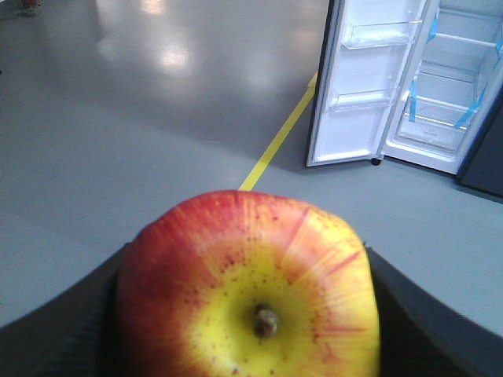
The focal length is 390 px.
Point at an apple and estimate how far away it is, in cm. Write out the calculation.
Position in the image: (251, 298)
Opposite edges: (118, 283), (372, 283)
Span in the image = 372 − 118 = 254 px
Physical span ≈ 6.1 cm
Distance from the camera = focal length × physical span / span in the image = 390 × 6.1 / 254 = 9.4 cm
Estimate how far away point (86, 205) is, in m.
1.715
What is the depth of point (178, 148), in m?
2.014
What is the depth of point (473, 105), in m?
1.686
